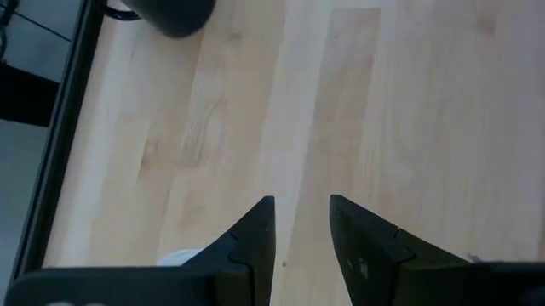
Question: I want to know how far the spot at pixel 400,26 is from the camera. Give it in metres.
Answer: 0.252

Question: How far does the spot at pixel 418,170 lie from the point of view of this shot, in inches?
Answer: 9.2

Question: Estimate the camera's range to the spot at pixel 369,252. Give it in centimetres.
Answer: 7.1

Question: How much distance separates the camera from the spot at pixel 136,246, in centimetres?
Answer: 30.2

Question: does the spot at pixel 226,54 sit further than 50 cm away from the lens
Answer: Nope.

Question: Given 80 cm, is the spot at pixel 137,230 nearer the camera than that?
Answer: Yep.

